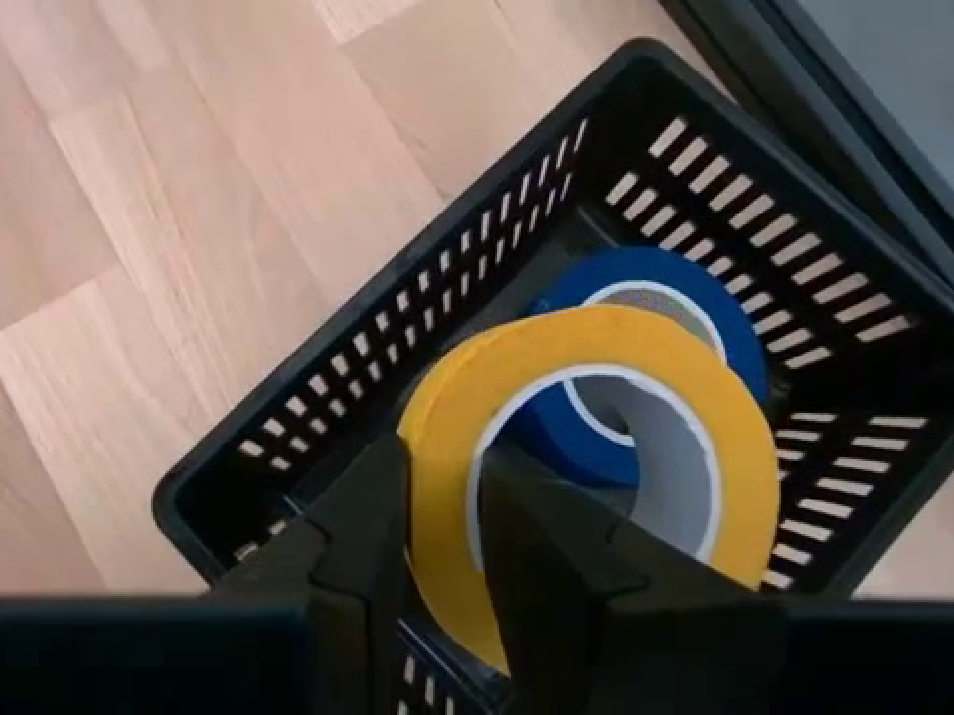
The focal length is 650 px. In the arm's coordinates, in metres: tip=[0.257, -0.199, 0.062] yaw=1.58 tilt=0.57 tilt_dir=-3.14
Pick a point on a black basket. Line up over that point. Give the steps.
Black basket: pixel (346, 429)
Where the gripper would land: (446, 465)
Error right in the picture ≈ -0.021 m
Error up in the picture ≈ 0.013 m
Picture right, in the arm's axes = (cos(yaw), sin(yaw)) = (cos(1.58), sin(1.58)) = (-0.009, 1.000)
Picture up, in the arm's axes = (-sin(yaw), cos(yaw)) = (-1.000, -0.009)
Move = error right × picture right + error up × picture up = -0.021 × (-0.009, 1.000) + 0.013 × (-1.000, -0.009) = (-0.013, -0.021) m
Target = tip + move = (0.257, -0.199) + (-0.013, -0.021) = (0.244, -0.220) m
Length of the move = √((-0.013)² + (-0.021)²) = 0.025 m
Lined up before the move (within 0.02 m)? 0.025 ≥ 0.02, so no
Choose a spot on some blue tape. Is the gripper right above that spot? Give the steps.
Blue tape: pixel (650, 267)
Where the gripper would land: (446, 465)
Error right in the picture ≈ 0.054 m
Error up in the picture ≈ 0.049 m
Picture right, in the arm's axes = (cos(yaw), sin(yaw)) = (cos(1.58), sin(1.58)) = (-0.009, 1.000)
Picture up, in the arm's axes = (-sin(yaw), cos(yaw)) = (-1.000, -0.009)
Move = error right × picture right + error up × picture up = 0.054 × (-0.009, 1.000) + 0.049 × (-1.000, -0.009) = (-0.049, 0.054) m
Target = tip + move = (0.257, -0.199) + (-0.049, 0.054) = (0.208, -0.145) m
Length of the move = √((-0.049)² + 0.054²) = 0.073 m
Lined up (within 0.02 m)? 0.073 ≥ 0.02, so no
